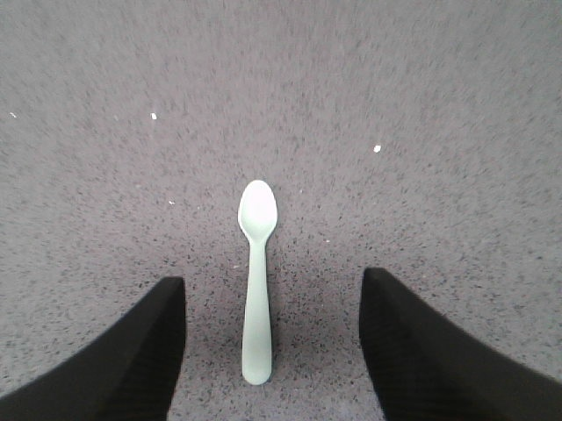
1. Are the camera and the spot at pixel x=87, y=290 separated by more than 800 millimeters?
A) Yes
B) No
B
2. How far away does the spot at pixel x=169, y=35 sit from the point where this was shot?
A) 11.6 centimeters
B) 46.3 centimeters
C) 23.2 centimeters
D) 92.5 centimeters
B
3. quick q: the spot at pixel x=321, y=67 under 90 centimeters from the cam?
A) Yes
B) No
A
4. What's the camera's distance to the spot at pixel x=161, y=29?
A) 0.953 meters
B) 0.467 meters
B
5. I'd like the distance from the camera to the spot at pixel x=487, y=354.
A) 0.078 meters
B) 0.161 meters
A
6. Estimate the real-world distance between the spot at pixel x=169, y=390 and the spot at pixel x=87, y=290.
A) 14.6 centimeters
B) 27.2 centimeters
B
